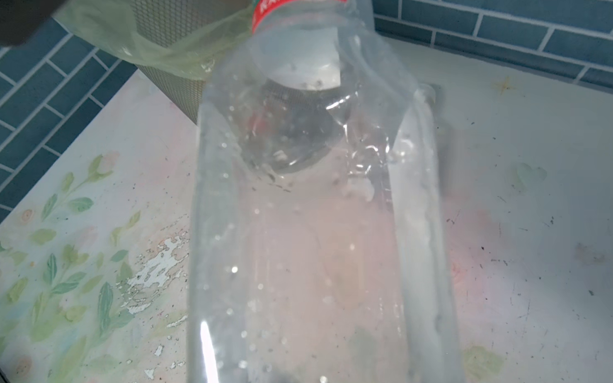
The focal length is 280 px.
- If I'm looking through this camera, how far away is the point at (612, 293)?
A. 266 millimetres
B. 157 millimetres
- A
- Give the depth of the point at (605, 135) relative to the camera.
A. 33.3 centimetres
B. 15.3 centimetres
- A
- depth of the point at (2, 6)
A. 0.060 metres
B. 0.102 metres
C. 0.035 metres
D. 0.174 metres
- B
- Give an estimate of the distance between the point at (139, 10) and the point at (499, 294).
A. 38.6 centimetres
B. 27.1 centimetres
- A
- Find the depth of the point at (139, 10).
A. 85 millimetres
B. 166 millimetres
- B
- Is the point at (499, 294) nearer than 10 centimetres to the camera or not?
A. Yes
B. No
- B
